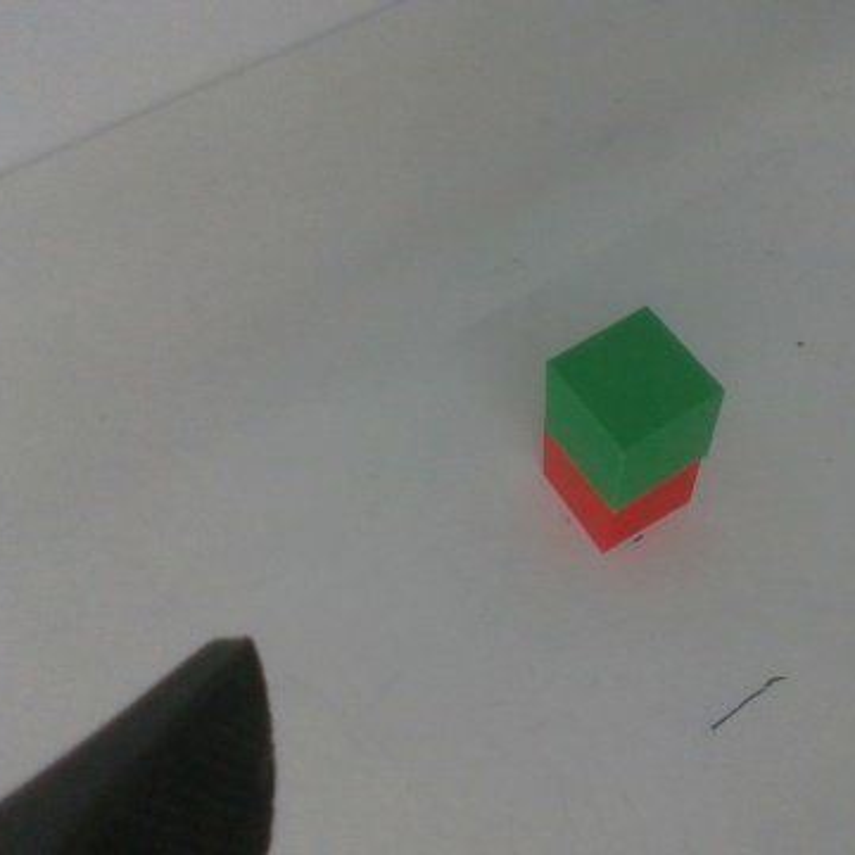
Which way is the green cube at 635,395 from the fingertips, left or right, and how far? The TCP must translate sideways to align with the green cube at 635,395, by 0.8 inches to the right.
